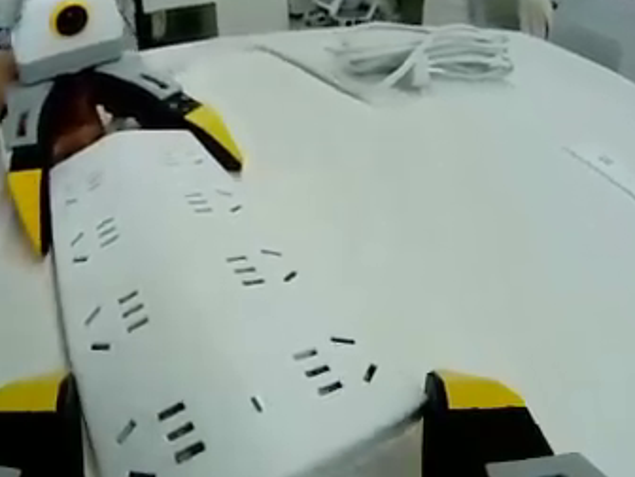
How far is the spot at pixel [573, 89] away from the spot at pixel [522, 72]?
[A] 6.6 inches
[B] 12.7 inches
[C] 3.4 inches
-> C
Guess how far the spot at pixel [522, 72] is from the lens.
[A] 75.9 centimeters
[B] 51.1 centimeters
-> B
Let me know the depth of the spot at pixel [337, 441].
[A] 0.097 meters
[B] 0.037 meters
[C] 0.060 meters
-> A
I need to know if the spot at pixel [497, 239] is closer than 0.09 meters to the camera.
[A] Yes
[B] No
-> B
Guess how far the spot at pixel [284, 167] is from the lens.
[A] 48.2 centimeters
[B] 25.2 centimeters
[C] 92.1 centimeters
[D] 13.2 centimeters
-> B
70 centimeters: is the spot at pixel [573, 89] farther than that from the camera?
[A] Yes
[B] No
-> B
